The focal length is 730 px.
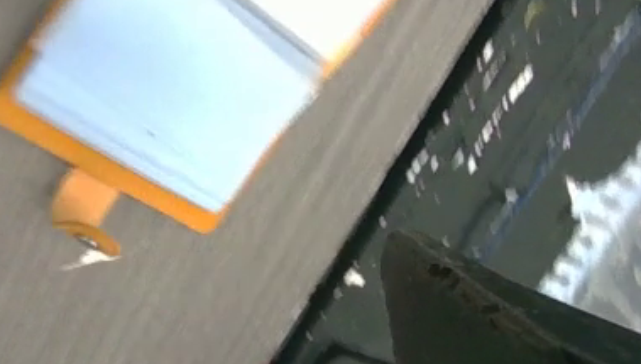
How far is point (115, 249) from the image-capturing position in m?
0.284

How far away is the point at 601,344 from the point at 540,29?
0.256 meters

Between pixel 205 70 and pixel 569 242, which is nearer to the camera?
pixel 205 70

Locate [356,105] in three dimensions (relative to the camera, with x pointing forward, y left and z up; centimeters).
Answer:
(30.5, -1.3, 3.1)

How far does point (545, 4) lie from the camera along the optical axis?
12.71 inches

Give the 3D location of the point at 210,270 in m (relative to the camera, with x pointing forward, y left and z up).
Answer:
(0.308, 0.047, -0.037)

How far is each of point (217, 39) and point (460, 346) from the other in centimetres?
17.7

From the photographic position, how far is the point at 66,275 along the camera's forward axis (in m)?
0.280

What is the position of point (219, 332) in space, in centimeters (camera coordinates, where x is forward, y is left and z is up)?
(32.2, 4.5, -6.6)

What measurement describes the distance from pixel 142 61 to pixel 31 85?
0.133 feet

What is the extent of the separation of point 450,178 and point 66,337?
0.589 feet

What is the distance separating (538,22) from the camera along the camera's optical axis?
1.066 ft

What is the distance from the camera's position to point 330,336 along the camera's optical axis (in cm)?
34.8

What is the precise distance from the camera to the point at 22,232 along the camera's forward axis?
26.6 cm

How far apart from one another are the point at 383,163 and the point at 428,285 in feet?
0.641

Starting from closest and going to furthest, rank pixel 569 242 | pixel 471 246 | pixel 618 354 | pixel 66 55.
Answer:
pixel 618 354 → pixel 66 55 → pixel 471 246 → pixel 569 242

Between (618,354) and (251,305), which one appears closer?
(618,354)

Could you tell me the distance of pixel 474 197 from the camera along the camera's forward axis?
34.8cm

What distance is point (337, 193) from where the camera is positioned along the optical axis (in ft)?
1.046

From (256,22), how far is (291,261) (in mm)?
108

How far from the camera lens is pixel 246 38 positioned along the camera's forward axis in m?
0.270

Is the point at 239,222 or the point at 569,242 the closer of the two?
the point at 239,222

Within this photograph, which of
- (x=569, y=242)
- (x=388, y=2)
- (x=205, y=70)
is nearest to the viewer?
(x=205, y=70)
